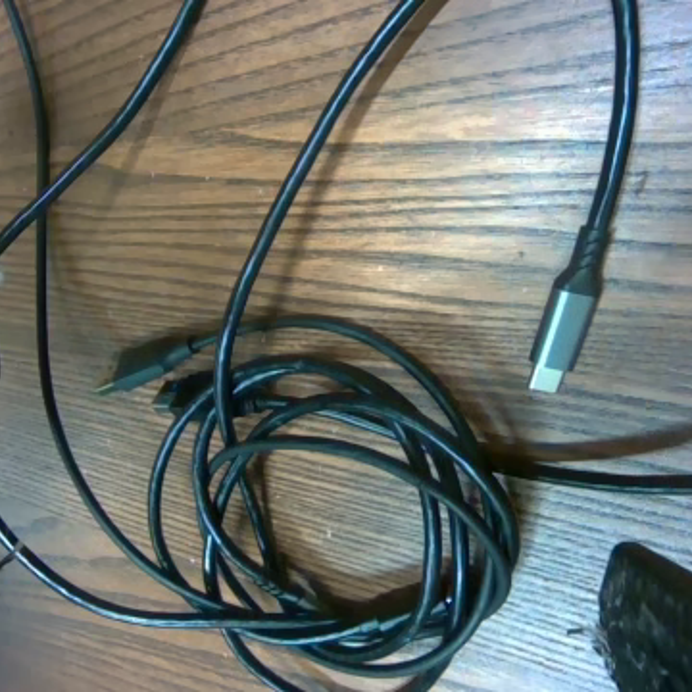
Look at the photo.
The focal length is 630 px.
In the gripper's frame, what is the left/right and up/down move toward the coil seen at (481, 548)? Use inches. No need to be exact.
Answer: Right by 2 in and down by 2 in.
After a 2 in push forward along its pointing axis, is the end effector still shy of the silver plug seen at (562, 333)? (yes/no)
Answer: Yes.
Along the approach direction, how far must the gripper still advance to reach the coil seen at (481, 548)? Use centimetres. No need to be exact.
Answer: 6 cm.
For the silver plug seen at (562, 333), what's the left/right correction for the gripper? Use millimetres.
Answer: Right by 63 mm.
